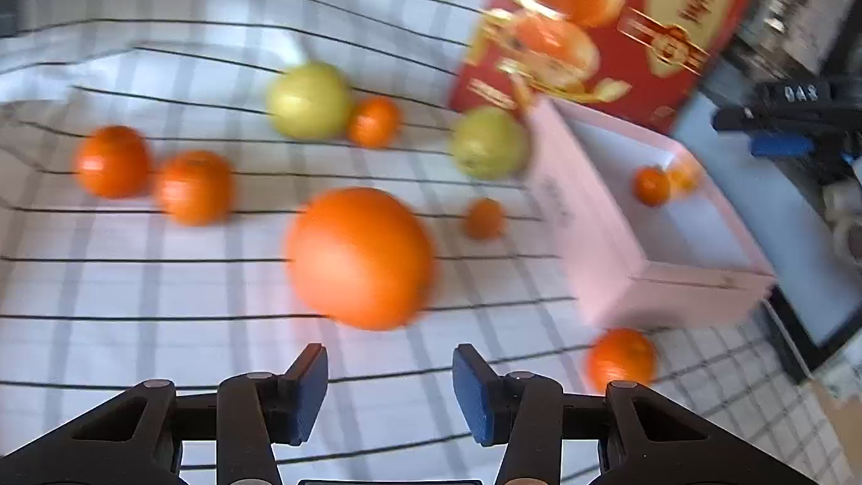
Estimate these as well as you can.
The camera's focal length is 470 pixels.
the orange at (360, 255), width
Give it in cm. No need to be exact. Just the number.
7
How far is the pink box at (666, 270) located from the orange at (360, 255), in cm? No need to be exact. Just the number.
19
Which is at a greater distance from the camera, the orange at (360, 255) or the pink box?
pink box
